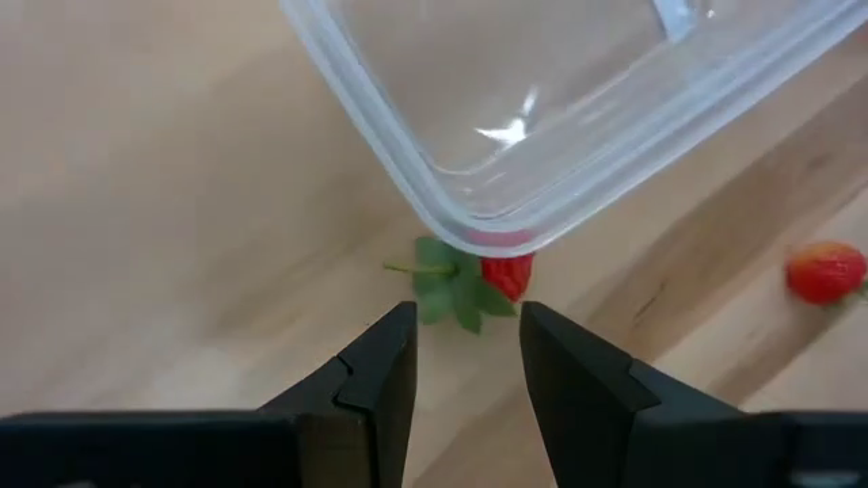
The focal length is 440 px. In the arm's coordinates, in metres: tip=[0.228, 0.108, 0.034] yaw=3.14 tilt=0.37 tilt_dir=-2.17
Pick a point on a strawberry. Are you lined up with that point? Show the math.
Strawberry: at (827, 269)
Where the gripper would land: (436, 294)
Gap right in the picture ≈ 0.161 m
Gap up in the picture ≈ 0.006 m
Picture right, in the arm's axes = (cos(yaw), sin(yaw)) = (cos(3.14), sin(3.14)) = (-1.000, 0.002)
Picture up, in the arm's axes = (-sin(yaw), cos(yaw)) = (-0.002, -1.000)
Move = gap right × picture right + gap up × picture up = 0.161 × (-1.000, 0.002) + 0.006 × (-0.002, -1.000) = (-0.161, -0.006) m
Goal = tip + move = (0.228, 0.108) + (-0.161, -0.006) = (0.067, 0.102) m
Length of the move = √((-0.161)² + (-0.006)²) = 0.161 m
Lined up (within 0.02 m)? 0.161 ≥ 0.02, so no
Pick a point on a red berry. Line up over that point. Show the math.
Red berry: at (505, 270)
Where the gripper would land: (436, 294)
Gap right in the picture ≈ 0.024 m
Gap up in the picture ≈ 0.008 m
Picture right, in the arm's axes = (cos(yaw), sin(yaw)) = (cos(3.14), sin(3.14)) = (-1.000, 0.002)
Picture up, in the arm's axes = (-sin(yaw), cos(yaw)) = (-0.002, -1.000)
Move = gap right × picture right + gap up × picture up = 0.024 × (-1.000, 0.002) + 0.008 × (-0.002, -1.000) = (-0.024, -0.008) m
Goal = tip + move = (0.228, 0.108) + (-0.024, -0.008) = (0.204, 0.100) m
Length of the move = √((-0.024)² + (-0.008)²) = 0.025 m
Lined up before the move (within 0.02 m)? 0.025 ≥ 0.02, so no
